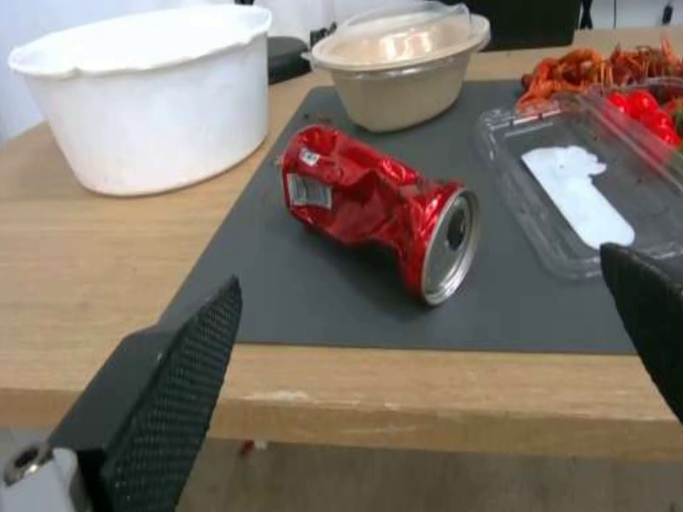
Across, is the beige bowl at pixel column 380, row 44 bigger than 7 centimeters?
Yes
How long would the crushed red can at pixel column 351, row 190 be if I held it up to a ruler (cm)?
13.3 centimeters, roughly.
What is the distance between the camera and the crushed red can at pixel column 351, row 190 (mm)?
Roughly 259 millimeters from the viewpoint.
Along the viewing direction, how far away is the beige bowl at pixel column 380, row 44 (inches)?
Somewhere near 17.5 inches.
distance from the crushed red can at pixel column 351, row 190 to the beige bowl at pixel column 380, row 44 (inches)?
It comes to 8.8 inches.
